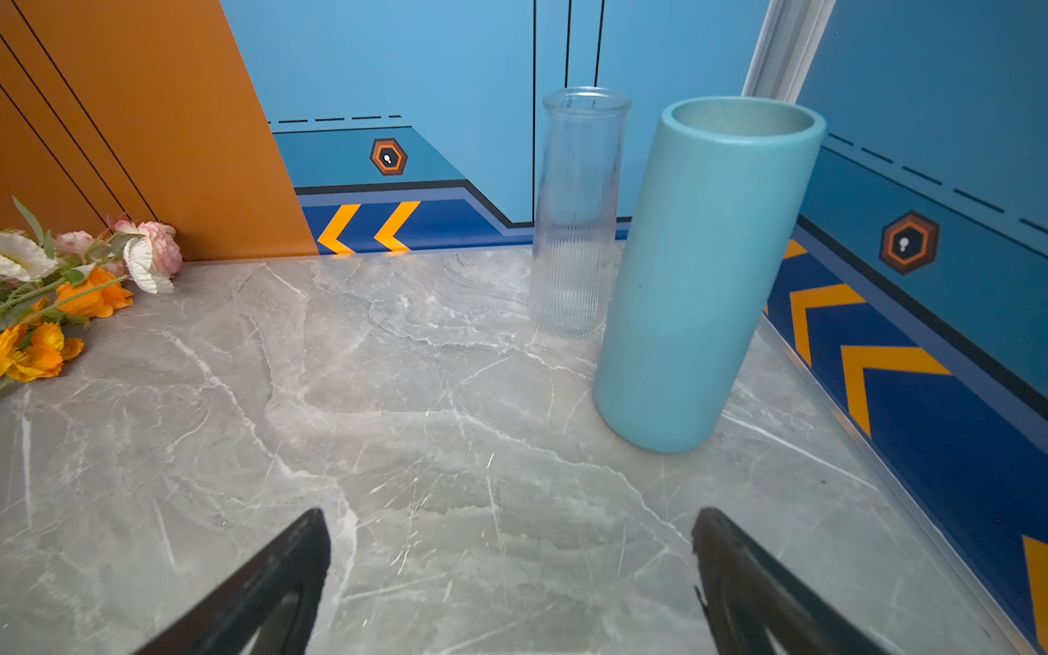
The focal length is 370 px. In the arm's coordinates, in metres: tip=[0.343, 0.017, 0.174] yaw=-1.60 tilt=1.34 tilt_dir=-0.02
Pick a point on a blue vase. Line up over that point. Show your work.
Blue vase: at (702, 271)
Going straight down, the gripper lands: below the image
Error right in the image ≈ 0.103 m
Error up in the image ≈ 0.120 m
Image right, in the arm's axes = (cos(yaw), sin(yaw)) = (cos(-1.60), sin(-1.60)) = (-0.029, -1.000)
Image up, in the arm's axes = (-sin(yaw), cos(yaw)) = (1.000, -0.029)
Move = error right × image right + error up × image up = 0.103 × (-0.029, -1.000) + 0.120 × (1.000, -0.029) = (0.117, -0.106) m
New position = tip + move = (0.343, 0.017) + (0.117, -0.106) = (0.460, -0.089) m
Length of the move = √(0.117² + (-0.106)²) = 0.158 m
Already lined up (within 0.02 m)? 0.158 ≥ 0.02, so no
